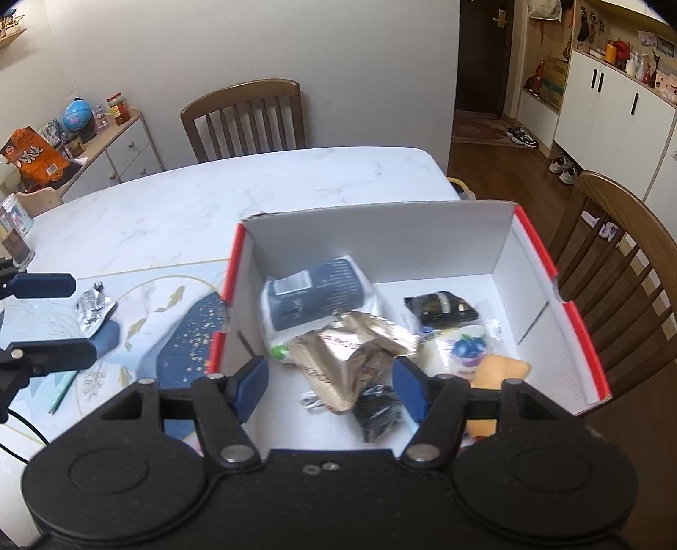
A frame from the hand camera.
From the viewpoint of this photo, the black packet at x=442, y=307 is 27.4 cm away.
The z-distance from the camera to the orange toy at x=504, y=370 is 20.9 cm.
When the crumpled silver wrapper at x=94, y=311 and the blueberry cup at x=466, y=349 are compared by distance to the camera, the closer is the blueberry cup.
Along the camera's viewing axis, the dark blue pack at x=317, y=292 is 28.5 cm out.
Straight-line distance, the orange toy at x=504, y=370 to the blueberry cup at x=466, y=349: 4.5 cm.
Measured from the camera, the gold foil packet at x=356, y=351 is 24.1 cm away.
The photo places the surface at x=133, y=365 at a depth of 31.6 cm.
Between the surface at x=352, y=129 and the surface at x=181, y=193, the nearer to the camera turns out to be the surface at x=181, y=193.
